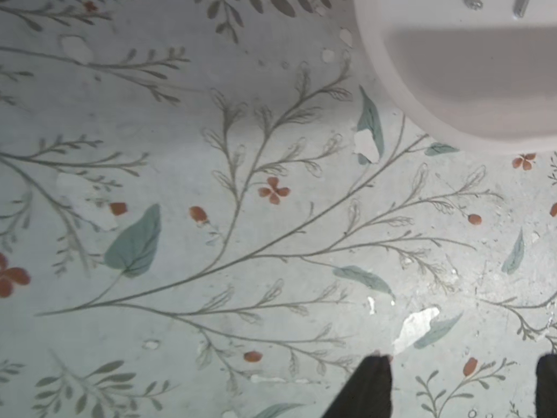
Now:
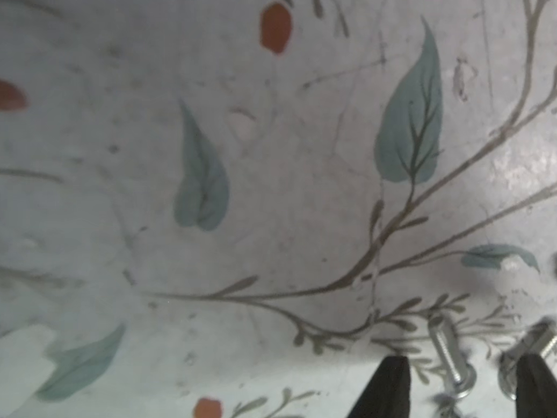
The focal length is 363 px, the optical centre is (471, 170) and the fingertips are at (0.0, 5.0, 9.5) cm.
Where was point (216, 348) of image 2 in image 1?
[489, 330]
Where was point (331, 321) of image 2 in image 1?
[534, 323]
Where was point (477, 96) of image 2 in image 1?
out of view
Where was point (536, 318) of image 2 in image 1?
out of view
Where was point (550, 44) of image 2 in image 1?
out of view
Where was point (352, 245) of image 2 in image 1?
[552, 288]
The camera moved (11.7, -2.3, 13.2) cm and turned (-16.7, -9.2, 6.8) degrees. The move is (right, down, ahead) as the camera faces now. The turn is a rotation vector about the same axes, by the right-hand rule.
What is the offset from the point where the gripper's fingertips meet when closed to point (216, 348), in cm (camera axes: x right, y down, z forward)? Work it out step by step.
Match in image 1: (489, 330)
Lens distortion: small
With the camera's turn undone = (489, 330) rotated by (16.7, 9.2, -6.8) degrees = (557, 211)
Disparity in x = 557 - 216 = 341 px
Pixels from centre = 557 - 471 = 86 px
Depth = (focal length * move right - pixels from centre * move ahead) / disparity = (363 * 11.7 - 86 * 13.2) / 341 = (4247.1 - 1135.2) / 341 = 3111.9 / 341 = 9.1 cm
Right of the camera ≈ -6.4 cm
Down from the camera ≈ 4.2 cm
Offset = (right, down, depth) - fingertips = (-6.4, 4.2, 9.1) - (0.0, 5.0, 9.5) = (-6.4, -0.8, -0.4) cm
Between the fingers? no
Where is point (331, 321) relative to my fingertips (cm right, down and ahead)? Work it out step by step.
Match in image 1: (534, 323)
Lens distortion: small
With the camera's turn undone = (534, 323) rotated by (16.7, 9.2, -6.8) degrees = (601, 202)
Disparity in x = 601 - 331 = 270 px
Pixels from centre = 601 - 471 = 130 px
Depth = (focal length * move right - pixels from centre * move ahead) / disparity = (363 * 11.7 - 130 * 13.2) / 270 = (4247.1 - 1716) / 270 = 2531.1 / 270 = 9.4 cm
Right of the camera ≈ -3.6 cm
Down from the camera ≈ 3.6 cm
Offset = (right, down, depth) - fingertips = (-3.6, 3.6, 9.4) - (0.0, 5.0, 9.5) = (-3.6, -1.4, -0.1) cm
Between the fingers? maybe
